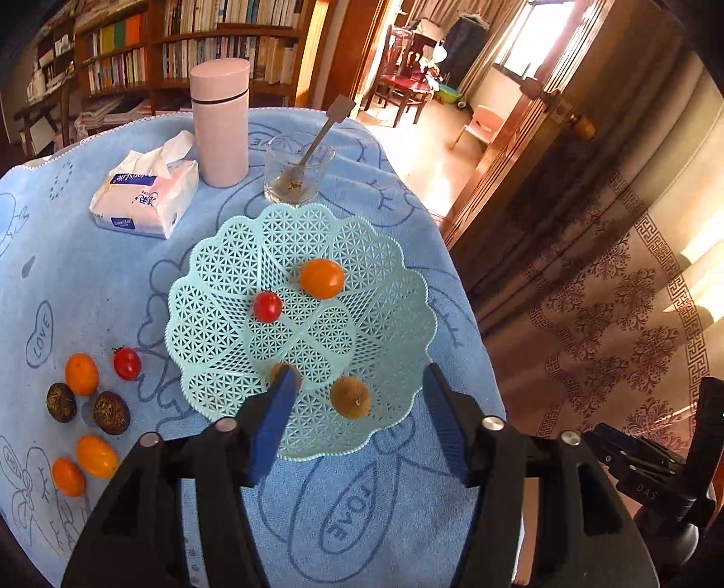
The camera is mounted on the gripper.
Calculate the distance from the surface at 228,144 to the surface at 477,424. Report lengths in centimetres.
That's roughly 33.7 cm.
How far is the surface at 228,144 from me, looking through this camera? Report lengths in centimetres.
It's 25.7 cm away.
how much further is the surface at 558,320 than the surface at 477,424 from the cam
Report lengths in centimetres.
Looks like 52.9 cm.
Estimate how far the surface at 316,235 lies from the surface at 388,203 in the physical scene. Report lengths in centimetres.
Around 12.6 cm.
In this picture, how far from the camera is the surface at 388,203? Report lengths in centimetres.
Around 34.4 cm.
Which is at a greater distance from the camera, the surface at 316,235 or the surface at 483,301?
The surface at 483,301 is more distant.
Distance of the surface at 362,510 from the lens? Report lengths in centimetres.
18.9 cm from the camera.
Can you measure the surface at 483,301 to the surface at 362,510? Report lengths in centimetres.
Best guess: 96.1 cm.
